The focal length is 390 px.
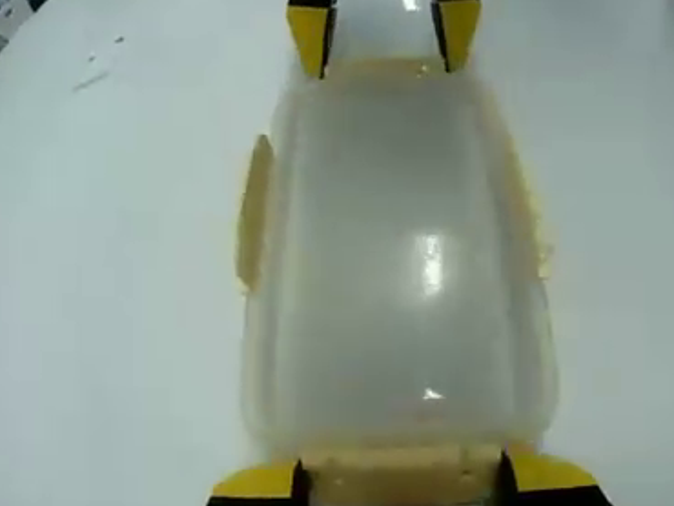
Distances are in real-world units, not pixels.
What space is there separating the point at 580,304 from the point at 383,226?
8.6 centimetres

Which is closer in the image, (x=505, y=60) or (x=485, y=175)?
(x=485, y=175)

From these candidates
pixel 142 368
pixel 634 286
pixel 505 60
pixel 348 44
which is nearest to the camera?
pixel 634 286

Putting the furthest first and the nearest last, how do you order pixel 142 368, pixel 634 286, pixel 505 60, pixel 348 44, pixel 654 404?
pixel 348 44 → pixel 505 60 → pixel 142 368 → pixel 634 286 → pixel 654 404

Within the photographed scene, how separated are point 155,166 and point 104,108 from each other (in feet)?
0.357

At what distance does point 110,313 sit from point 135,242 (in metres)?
0.038

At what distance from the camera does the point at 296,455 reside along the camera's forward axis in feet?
0.407

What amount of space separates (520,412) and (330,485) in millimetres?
70

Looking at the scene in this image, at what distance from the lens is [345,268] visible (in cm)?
15.0

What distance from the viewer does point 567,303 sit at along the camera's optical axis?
0.132 metres

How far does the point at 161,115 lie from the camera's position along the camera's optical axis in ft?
0.722

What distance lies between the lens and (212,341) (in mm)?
150

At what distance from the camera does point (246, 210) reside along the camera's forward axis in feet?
0.553

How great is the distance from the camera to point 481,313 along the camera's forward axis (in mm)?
134

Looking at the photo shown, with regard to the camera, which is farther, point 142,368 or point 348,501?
point 142,368

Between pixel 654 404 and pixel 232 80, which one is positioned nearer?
pixel 654 404

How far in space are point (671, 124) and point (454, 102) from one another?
0.469 feet

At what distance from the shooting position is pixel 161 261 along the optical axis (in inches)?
6.76

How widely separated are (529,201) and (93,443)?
0.751 ft

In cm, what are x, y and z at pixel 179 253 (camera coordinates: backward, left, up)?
(-17.1, 7.4, 0.1)

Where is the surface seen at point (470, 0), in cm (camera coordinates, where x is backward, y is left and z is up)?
(-15.6, -6.0, 12.9)

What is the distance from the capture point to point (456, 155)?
0.165 metres

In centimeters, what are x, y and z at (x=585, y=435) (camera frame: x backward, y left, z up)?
(-10.9, -9.0, -6.7)
